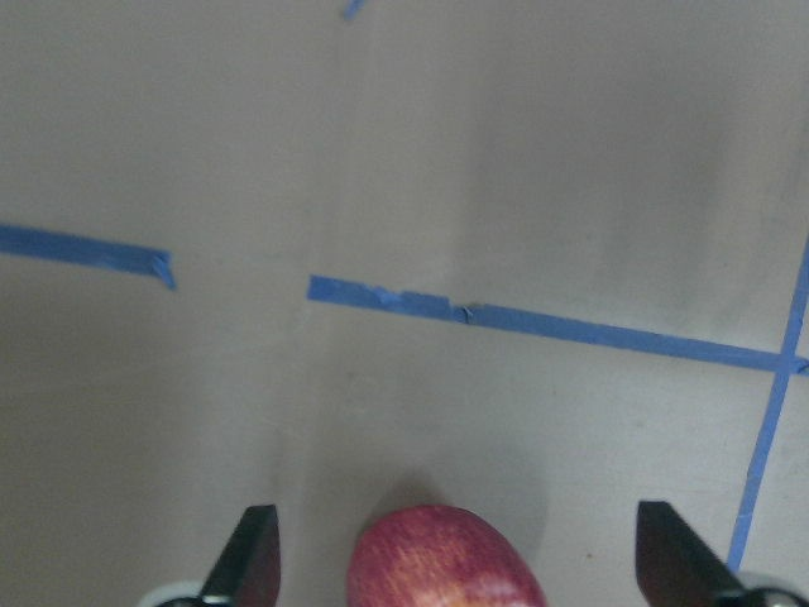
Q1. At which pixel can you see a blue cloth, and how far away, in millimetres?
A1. I can't find the blue cloth in this picture.

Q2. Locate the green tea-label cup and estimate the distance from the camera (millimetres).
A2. I can't see the green tea-label cup here.

